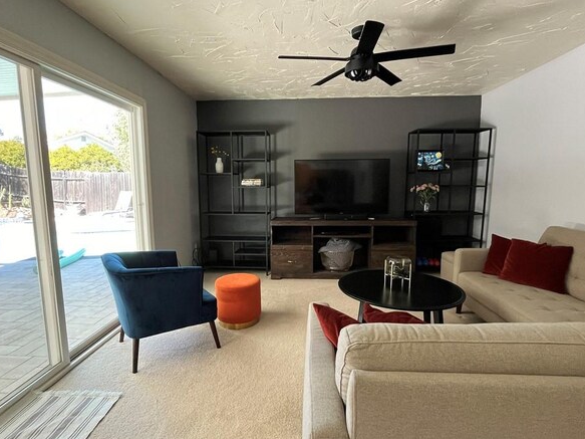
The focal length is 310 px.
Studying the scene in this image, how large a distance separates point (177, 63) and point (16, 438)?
3.07 meters

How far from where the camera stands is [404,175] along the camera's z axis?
14.5 ft

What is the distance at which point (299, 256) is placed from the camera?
4.00 meters

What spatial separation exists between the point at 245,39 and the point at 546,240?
308 centimetres

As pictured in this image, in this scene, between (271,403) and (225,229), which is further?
(225,229)

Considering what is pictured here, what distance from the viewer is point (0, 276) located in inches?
72.2

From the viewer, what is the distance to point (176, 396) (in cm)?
183

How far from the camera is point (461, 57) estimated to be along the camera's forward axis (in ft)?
9.58

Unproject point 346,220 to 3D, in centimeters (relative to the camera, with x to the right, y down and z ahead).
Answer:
(72, 2, 403)

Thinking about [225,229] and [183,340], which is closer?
[183,340]

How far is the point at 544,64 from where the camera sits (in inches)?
120

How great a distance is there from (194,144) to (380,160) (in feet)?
8.55

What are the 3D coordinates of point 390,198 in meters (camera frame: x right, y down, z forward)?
(1.45, -0.31, 4.49)

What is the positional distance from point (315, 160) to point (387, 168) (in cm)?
97

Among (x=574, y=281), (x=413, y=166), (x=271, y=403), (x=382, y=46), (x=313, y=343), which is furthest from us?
(x=413, y=166)

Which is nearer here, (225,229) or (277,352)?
(277,352)

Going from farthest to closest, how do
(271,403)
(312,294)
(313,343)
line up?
(312,294)
(271,403)
(313,343)

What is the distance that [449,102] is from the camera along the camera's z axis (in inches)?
169

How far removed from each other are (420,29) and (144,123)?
260cm

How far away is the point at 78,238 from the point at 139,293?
109 cm

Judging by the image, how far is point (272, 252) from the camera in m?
3.99

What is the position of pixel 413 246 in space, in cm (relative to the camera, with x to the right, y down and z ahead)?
(158, 35, 396)

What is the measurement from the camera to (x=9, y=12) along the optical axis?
1.69 meters
